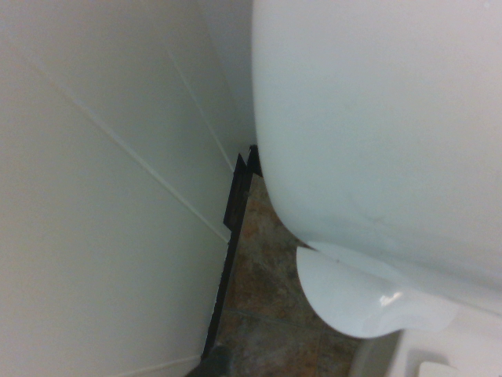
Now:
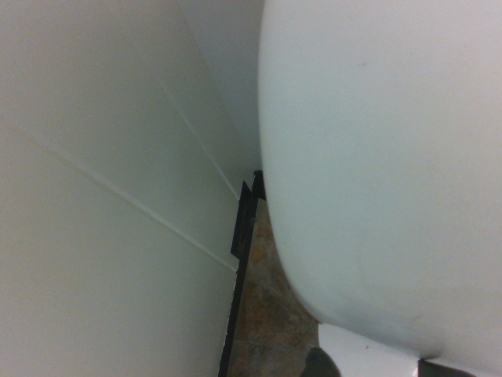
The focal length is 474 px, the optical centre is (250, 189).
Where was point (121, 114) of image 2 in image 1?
[122, 64]
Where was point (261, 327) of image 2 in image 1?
[250, 299]
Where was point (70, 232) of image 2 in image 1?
[70, 171]
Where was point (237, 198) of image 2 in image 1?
[232, 169]
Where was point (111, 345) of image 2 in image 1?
[104, 289]
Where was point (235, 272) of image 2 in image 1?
[227, 243]
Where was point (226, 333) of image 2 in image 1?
[215, 301]
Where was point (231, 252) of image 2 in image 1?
[224, 222]
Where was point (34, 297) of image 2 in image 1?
[33, 226]
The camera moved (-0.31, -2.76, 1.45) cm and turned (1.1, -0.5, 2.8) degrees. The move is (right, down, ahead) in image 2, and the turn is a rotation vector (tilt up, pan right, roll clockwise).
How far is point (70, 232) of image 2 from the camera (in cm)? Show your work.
Match in image 1: (70, 171)
Lens distortion: small
Without the rotation = (70, 171) rotated by (-1.1, 0.5, -2.8) degrees = (74, 189)
Shift in y = 189 - 232 = -43 px
Pixels from centre = 189 - 189 = 0 px
Depth = (focal length * move down - pixels from centre * move ahead) / shift = (474 * (-2.76) - 0 * 1.45) / (-43) = (-1308.24 - 0) / (-43) = -1308.24 / (-43) = 30.4 cm
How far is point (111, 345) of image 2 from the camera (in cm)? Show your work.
Match in image 1: (104, 289)
Lens distortion: small
Without the rotation = (104, 289) rotated by (-1.1, 0.5, -2.8) degrees = (113, 305)
Shift in y = 305 - 345 = -40 px
Pixels from centre = 305 - 189 = 116 px
Depth = (focal length * move down - pixels from centre * move ahead) / shift = (474 * (-2.76) - 116 * 1.45) / (-40) = (-1308.24 - 168.2) / (-40) = -1476.44 / (-40) = 36.9 cm
